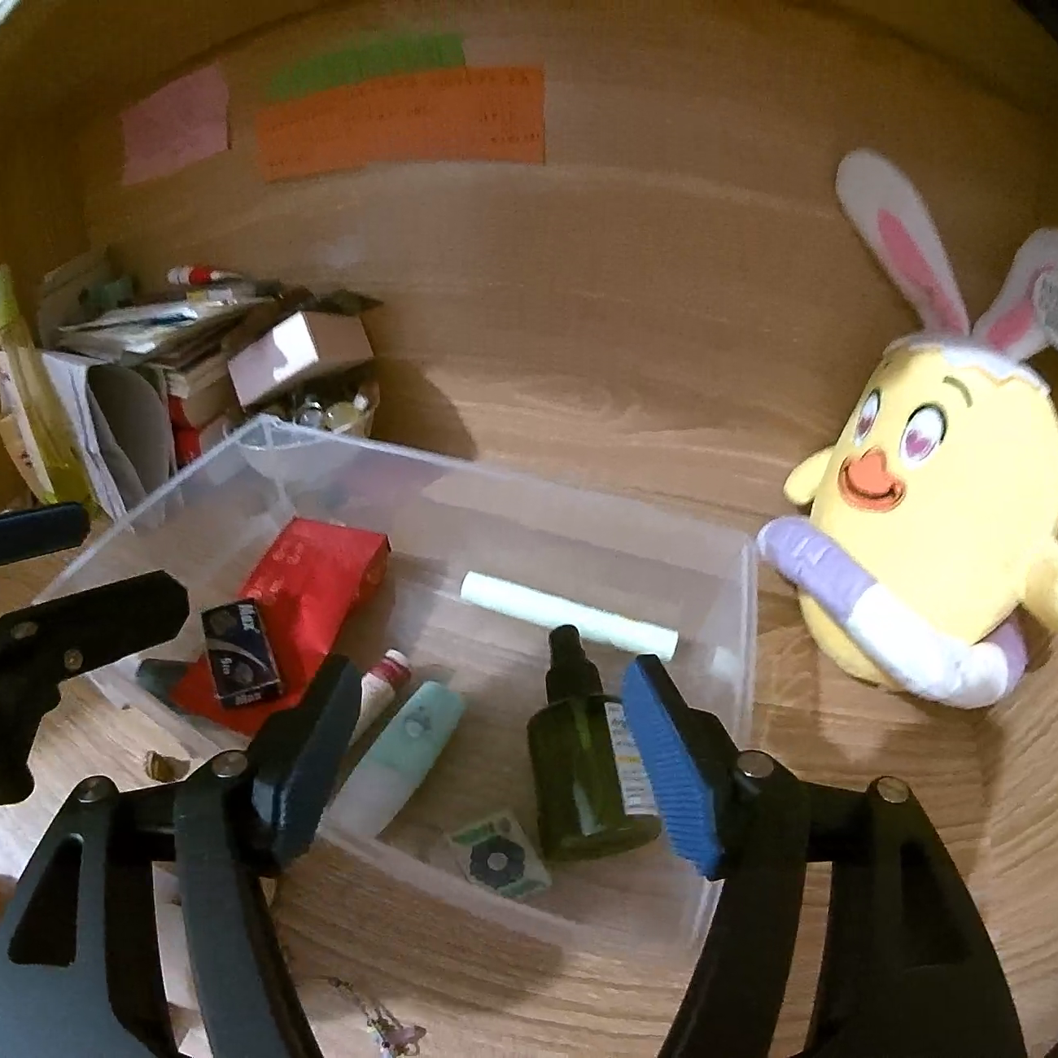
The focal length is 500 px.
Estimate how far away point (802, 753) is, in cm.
18.5
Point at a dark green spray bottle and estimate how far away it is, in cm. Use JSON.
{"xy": [582, 781], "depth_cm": 14.5}
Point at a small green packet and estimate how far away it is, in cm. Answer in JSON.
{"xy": [498, 858], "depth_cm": 14.8}
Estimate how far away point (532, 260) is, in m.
0.27
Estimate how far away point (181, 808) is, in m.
0.06
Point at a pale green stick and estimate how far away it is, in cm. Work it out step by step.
Position in the image: (562, 614)
Opposite edges: (462, 585), (675, 648)
Apparent size = sqrt((675 - 462)^2 + (648 - 585)^2) = 222 px
True size: about 10.8 cm
Depth = focal length * true size / apparent size = 500 * 10.8 / 222 = 24.3 cm
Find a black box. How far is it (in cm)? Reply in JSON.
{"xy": [242, 652], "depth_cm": 18.4}
